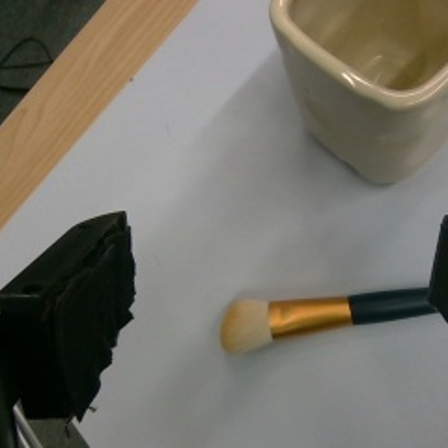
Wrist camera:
After a horizontal flip of the picture, which one should I tell a viewer is the leftmost, the gold ferrule or the cream square cup?
Answer:
The cream square cup
Moving sideways, through which edge could the cream square cup leave the frame only after the longer trip: right or left?
Answer:
Left
